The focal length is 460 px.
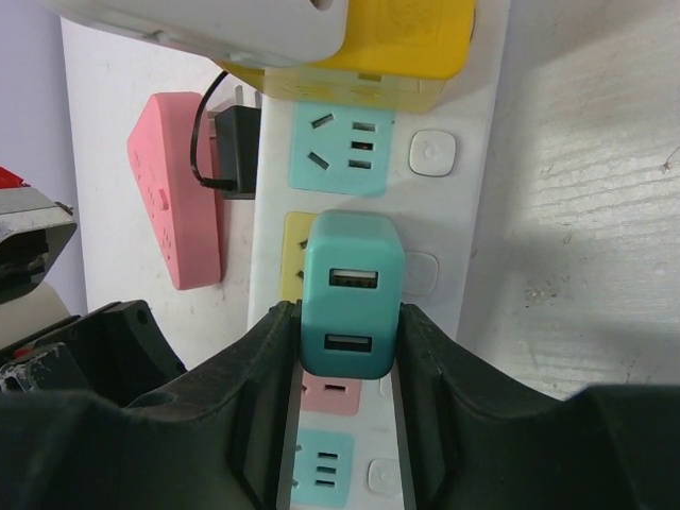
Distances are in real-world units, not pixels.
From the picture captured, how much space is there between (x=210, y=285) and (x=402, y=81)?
25.9 cm

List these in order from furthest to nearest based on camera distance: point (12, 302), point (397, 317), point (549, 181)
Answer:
point (12, 302) > point (549, 181) > point (397, 317)

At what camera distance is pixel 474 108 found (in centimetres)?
14.4

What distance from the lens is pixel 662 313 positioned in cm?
13.4

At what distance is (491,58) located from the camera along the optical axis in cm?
14.1

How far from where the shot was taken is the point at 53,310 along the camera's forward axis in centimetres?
21.4

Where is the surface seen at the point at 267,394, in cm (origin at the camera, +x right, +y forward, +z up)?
(-1.5, 9.4, -2.8)

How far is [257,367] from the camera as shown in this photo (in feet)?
0.30

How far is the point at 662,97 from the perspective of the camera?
13.1 centimetres

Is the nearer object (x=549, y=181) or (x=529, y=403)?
(x=529, y=403)

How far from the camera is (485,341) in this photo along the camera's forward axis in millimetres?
180

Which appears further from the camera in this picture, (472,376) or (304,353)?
(304,353)

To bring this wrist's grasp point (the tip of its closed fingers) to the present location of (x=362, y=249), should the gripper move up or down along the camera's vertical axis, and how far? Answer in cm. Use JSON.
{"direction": "up", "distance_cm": 2.0}

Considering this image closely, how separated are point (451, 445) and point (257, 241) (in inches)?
4.16

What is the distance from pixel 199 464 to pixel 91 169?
25.30 inches

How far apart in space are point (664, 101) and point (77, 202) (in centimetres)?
73.5

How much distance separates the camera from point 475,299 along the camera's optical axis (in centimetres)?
18.2

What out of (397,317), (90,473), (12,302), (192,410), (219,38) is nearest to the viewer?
(90,473)

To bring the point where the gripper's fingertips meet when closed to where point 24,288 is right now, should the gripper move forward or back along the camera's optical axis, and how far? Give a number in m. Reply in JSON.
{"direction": "forward", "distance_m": 0.048}

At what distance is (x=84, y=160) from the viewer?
62.6 cm

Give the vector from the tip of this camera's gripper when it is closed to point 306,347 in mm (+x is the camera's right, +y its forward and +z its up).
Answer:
(-11, -19, -8)

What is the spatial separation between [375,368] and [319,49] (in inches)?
3.29

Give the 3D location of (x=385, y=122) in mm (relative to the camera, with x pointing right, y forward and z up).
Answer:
(14, 146, 42)

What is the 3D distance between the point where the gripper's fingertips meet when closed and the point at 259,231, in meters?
0.04

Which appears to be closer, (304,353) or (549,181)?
(304,353)

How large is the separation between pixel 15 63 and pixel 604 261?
78.3cm

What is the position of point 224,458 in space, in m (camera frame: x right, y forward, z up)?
(-0.016, 0.064, -0.028)
